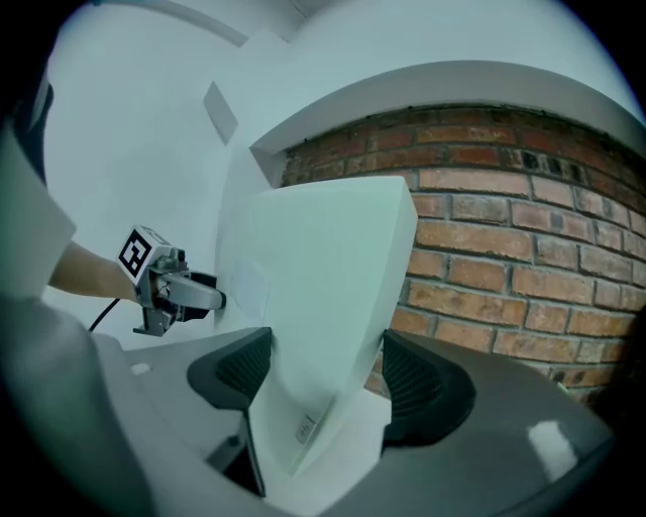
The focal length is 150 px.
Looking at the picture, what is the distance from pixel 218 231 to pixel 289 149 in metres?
0.417

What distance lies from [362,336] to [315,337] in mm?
26

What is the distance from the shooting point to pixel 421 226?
0.886 feet

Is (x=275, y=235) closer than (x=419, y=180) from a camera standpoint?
Yes

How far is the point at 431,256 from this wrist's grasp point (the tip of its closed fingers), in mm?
262

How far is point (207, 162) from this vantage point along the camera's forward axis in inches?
17.08

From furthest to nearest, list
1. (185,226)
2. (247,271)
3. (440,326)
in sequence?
(185,226) → (440,326) → (247,271)

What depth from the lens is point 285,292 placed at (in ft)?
0.299

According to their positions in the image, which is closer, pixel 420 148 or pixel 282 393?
pixel 282 393

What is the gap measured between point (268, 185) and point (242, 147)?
0.169 meters

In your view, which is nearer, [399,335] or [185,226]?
[399,335]

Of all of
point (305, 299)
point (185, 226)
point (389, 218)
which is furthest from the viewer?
point (185, 226)

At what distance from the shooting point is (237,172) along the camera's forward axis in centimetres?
44.5

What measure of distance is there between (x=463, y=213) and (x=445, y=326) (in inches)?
8.48

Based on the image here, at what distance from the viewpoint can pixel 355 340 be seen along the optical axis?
61mm

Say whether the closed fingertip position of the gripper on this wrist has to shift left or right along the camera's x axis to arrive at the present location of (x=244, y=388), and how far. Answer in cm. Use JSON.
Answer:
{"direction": "left", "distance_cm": 3.1}

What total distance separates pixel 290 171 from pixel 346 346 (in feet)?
1.982

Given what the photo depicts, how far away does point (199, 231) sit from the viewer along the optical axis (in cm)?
43.8

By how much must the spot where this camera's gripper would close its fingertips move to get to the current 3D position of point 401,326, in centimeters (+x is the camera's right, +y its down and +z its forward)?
(16.2, 9.4, 17.3)

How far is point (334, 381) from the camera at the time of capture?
0.064 meters

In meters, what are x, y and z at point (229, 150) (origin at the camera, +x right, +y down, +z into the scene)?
(-0.344, -0.372, 0.427)

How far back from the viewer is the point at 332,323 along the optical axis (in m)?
0.069

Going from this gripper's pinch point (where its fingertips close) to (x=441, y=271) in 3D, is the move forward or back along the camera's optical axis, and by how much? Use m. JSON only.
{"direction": "forward", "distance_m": 0.138}

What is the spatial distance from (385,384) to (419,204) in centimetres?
40.8

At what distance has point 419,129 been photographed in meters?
0.262

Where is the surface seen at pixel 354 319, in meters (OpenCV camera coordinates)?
(0.013, 0.028, 0.063)

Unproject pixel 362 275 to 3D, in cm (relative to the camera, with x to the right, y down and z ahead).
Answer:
(1.6, 0.9, 6.5)
